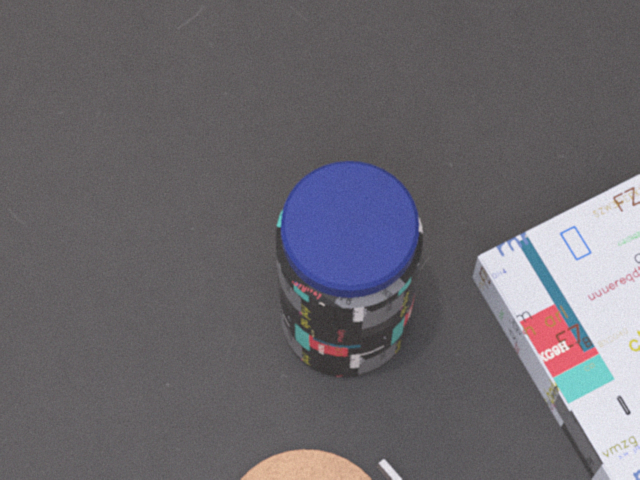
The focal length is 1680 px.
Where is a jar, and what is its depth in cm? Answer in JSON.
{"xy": [347, 267], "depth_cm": 78.4}
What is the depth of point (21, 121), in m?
0.971
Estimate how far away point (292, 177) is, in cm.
95.9
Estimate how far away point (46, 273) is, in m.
0.938
